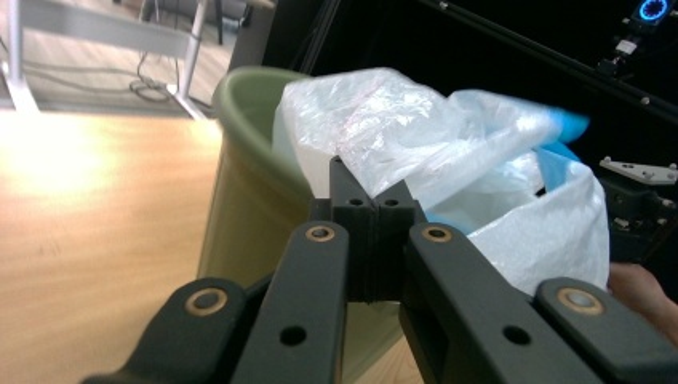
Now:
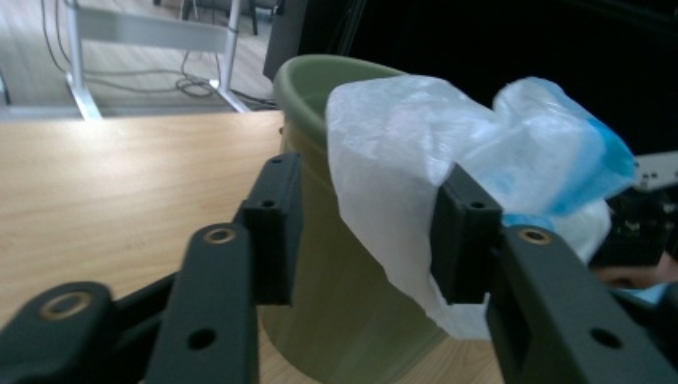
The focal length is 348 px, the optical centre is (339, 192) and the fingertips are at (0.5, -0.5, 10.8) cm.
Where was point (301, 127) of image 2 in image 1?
[238, 141]
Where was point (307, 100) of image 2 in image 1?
[247, 114]
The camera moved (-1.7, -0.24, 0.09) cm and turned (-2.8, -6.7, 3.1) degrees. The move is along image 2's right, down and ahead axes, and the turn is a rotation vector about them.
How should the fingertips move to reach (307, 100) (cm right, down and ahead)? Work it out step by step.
In image 1: (247, 114)
Lens distortion: small
Corrected for the turn = (247, 114) rotated by (2.8, 6.7, -3.1) degrees = (284, 102)
Disparity in x = 284 - 307 = -23 px
Pixels from centre = 284 - 339 = -55 px
Depth = (focal length * move right - pixels from centre * move ahead) / disparity = (348 * (-1.7) - (-55) * 0.09) / (-23) = (-591.6 - (-4.95)) / (-23) = -586.65 / (-23) = 25.5 cm
Right of the camera = (x - centre x) * depth / focal length = (307 - 339) * 25.5 / 348 = -2.3 cm
Down from the camera = (y - centre y) * depth / focal length = (100 - 192) * 25.5 / 348 = -6.7 cm
Offset = (right, down, depth) - fingertips = (-2.3, -6.7, 25.5) - (0.5, -0.5, 10.8) = (-2.8, -6.2, 14.7) cm
Between the fingers? no
